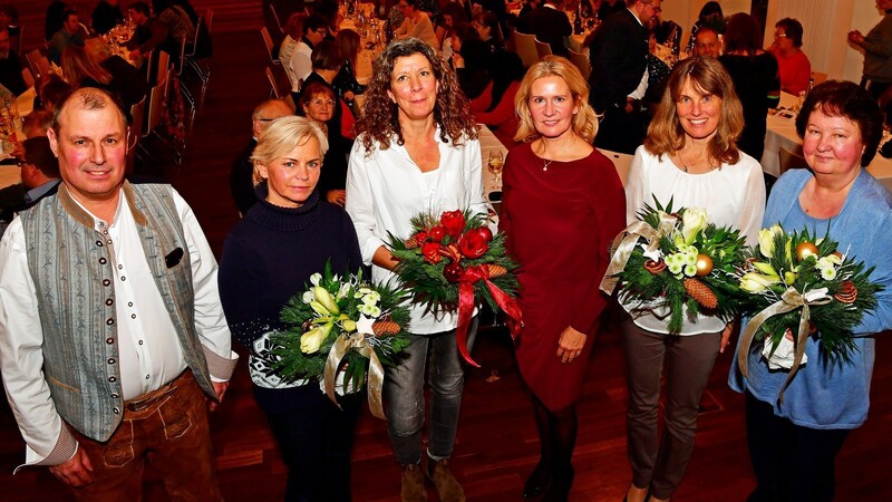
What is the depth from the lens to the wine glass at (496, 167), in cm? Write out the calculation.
Opposite edges: (498, 150), (493, 181)
Real size across the view ≈ 18.8 cm
Size in pixels = √((498 − 493)² + (181 − 150)²) = 31 px
Focal length ≈ 780 px
Distance from the camera = focal length × real size / size in pixels = 780 × 18.8 / 31 = 473.0 cm
